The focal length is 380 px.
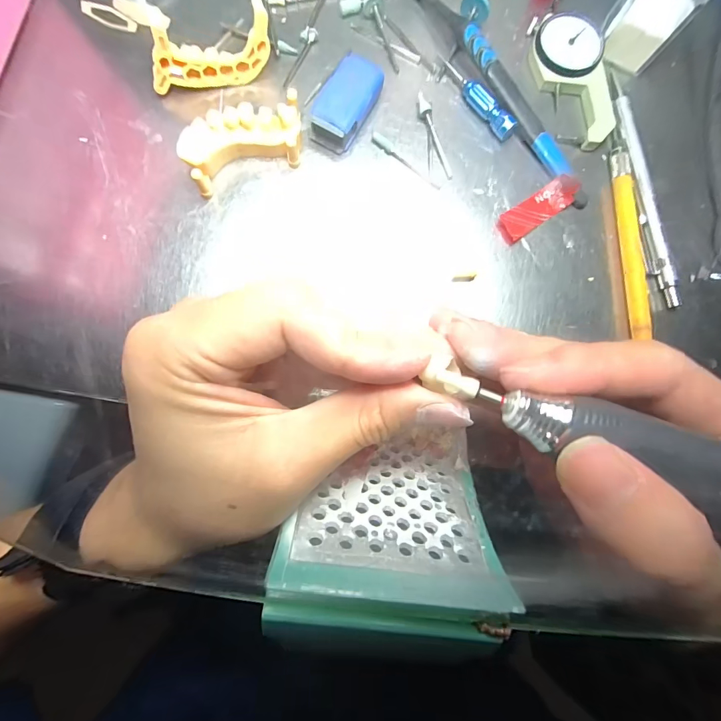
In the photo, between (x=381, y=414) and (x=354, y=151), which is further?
(x=354, y=151)

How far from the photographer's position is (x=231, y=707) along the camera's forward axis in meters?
0.236

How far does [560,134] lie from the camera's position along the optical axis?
21.3cm

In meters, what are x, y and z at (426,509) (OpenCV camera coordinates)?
(0.025, 0.056, 0.142)

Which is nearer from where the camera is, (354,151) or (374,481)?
(374,481)

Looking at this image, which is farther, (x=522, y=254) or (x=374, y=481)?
(x=522, y=254)

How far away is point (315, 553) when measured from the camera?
0.388 feet

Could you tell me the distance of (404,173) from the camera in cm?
20.5

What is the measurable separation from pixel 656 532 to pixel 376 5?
0.273m

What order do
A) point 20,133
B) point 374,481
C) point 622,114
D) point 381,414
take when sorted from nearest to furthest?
point 381,414, point 374,481, point 20,133, point 622,114

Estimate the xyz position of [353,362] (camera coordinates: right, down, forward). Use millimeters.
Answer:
(-2, 0, 101)

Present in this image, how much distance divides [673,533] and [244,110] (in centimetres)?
22.5

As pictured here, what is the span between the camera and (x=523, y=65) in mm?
220

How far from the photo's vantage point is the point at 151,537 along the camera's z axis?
0.132 meters

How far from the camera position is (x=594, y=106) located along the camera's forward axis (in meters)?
0.211

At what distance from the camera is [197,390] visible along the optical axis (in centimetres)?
10.3

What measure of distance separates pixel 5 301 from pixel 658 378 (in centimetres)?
26.5

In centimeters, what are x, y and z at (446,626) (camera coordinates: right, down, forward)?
(2.7, 8.3, 11.7)

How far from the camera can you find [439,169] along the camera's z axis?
0.205 meters

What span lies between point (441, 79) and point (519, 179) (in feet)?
0.239

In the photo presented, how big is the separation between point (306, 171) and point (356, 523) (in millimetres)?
175

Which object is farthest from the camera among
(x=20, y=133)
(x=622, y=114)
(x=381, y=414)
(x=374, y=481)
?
(x=622, y=114)

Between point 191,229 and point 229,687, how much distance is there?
0.940 feet
